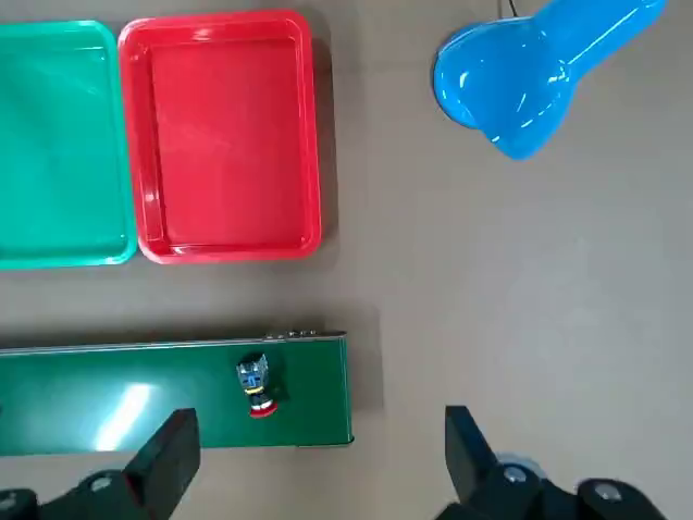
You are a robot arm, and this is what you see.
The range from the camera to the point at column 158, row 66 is 59.3 centimeters.
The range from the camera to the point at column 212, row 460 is 66.8 centimeters.
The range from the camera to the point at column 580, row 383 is 62.9 centimeters.
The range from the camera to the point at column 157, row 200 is 61.2 centimeters.
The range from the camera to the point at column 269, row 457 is 66.4 centimeters.
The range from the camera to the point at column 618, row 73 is 57.4 centimeters.
